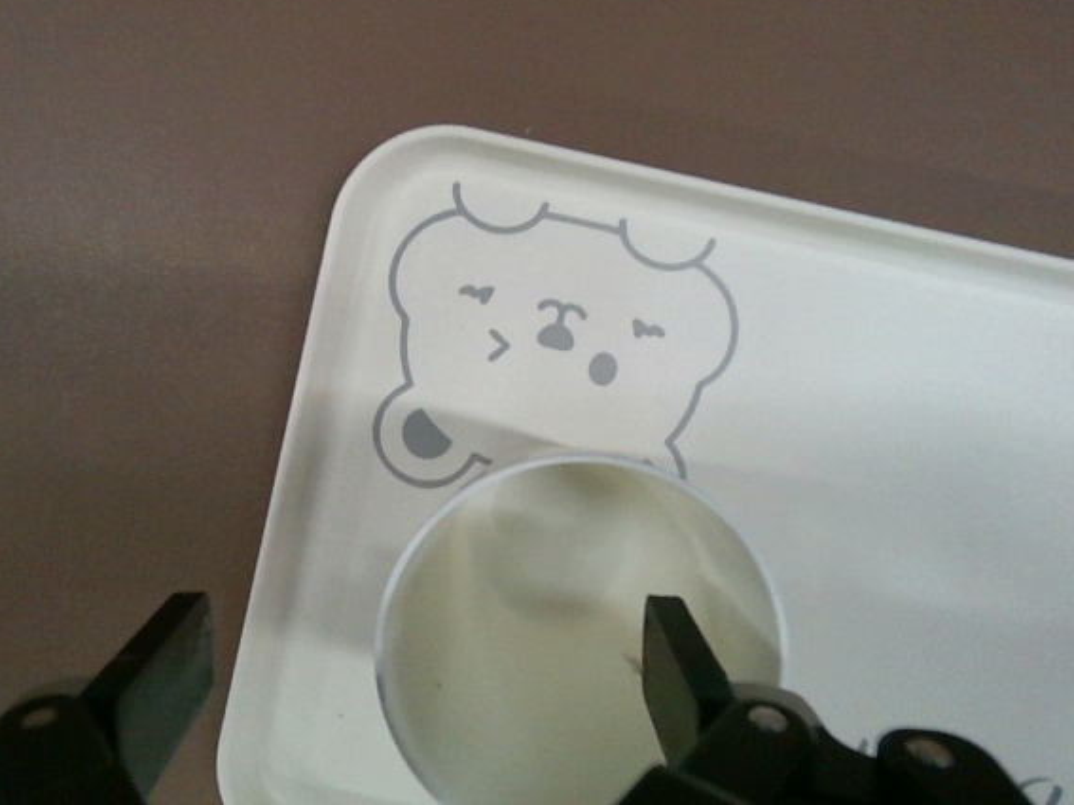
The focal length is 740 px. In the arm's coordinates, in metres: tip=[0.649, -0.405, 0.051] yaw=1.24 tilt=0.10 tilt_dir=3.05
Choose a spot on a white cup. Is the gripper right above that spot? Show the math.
White cup: at (512, 616)
Going straight down, the gripper lands at: (427, 636)
Offset right in the picture ≈ 0.020 m
Offset up in the picture ≈ -0.010 m, after correcting for the viewing angle (in raw pixels, the point is above the landing spot)
Picture right, in the arm's axes = (cos(yaw), sin(yaw)) = (cos(1.24), sin(1.24)) = (0.325, 0.946)
Picture up, in the arm's axes = (-sin(yaw), cos(yaw)) = (-0.946, 0.325)
Move = offset right · picture right + offset up · picture up = 0.020 · (0.325, 0.946) + (-0.010) · (-0.946, 0.325) = (0.016, 0.016) m
Goal = tip + move = (0.649, -0.405) + (0.016, 0.016) = (0.665, -0.389) m
Distance to move = √(0.016² + 0.016²) = 0.023 m
Lined up (within 0.02 m)? 0.023 ≥ 0.02, so no
